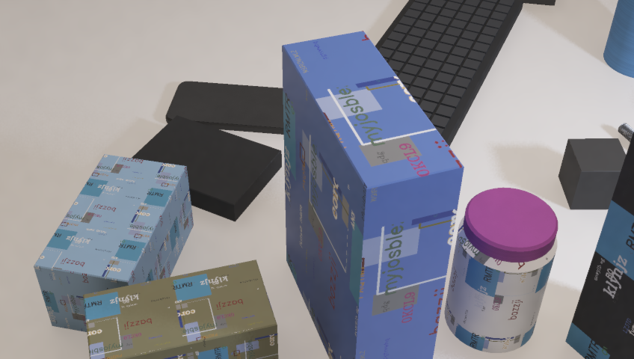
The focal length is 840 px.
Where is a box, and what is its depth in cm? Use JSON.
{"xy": [115, 235], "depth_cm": 64.5}
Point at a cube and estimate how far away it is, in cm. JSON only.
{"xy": [591, 172], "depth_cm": 74.4}
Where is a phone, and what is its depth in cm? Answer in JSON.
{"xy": [229, 106], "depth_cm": 87.6}
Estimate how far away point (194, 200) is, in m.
0.77
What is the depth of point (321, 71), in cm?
55.5
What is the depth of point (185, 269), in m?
0.71
